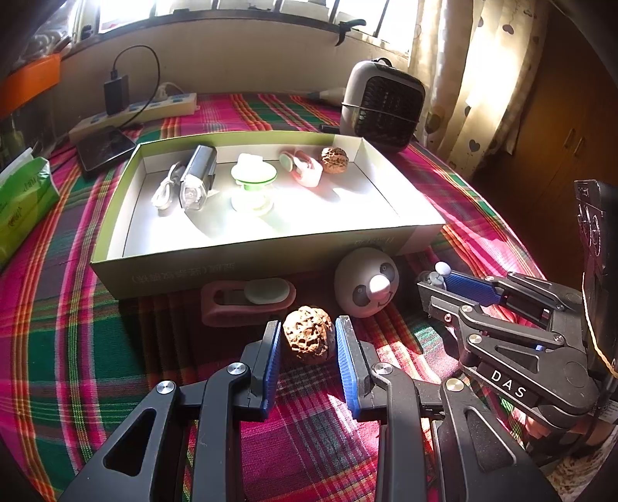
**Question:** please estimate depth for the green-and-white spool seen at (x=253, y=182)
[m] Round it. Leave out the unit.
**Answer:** 0.15

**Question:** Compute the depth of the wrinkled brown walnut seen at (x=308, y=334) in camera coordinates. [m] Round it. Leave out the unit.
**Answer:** 0.11

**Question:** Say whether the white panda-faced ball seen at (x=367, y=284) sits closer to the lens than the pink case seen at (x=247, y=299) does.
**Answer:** no

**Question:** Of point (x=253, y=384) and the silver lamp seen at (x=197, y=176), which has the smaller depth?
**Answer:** point (x=253, y=384)

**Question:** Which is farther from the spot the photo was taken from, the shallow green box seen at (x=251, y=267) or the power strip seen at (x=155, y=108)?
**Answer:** power strip

